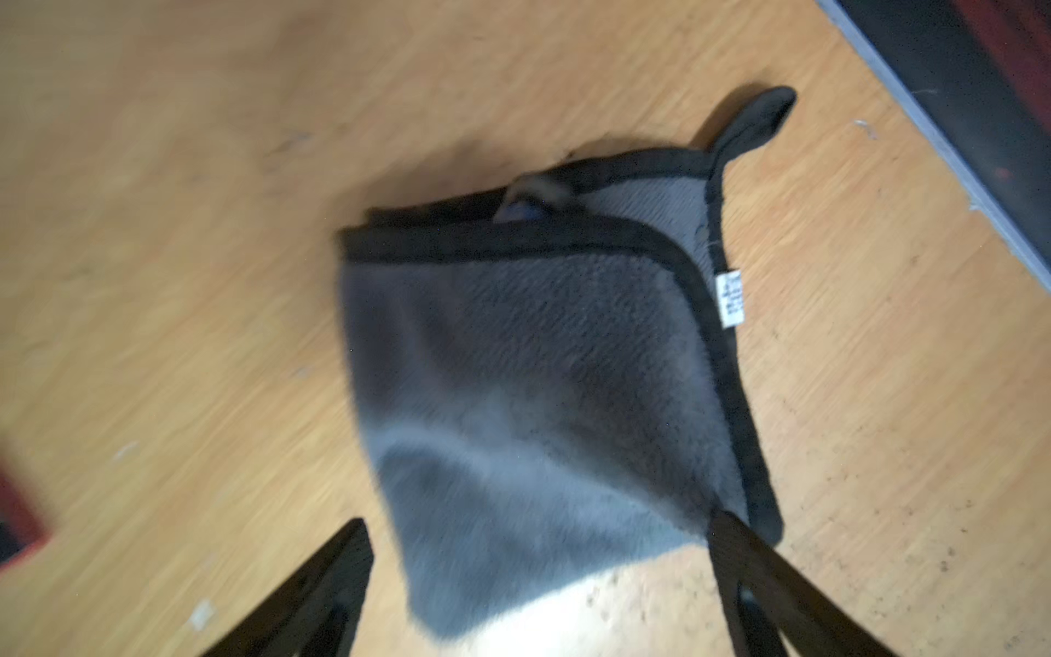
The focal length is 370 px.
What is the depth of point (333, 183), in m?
0.149
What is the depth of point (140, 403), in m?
0.152
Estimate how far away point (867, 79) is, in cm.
15.8
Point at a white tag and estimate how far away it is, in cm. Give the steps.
Position in the image: (728, 281)
Endpoints: (727, 272), (734, 326)
Apparent size = √((734 − 727)² + (326 − 272)²) = 54 px
Actual size ≈ 2.2 cm
Depth = focal length × actual size ÷ apparent size = 370 × 2.2 ÷ 54 = 15.1 cm
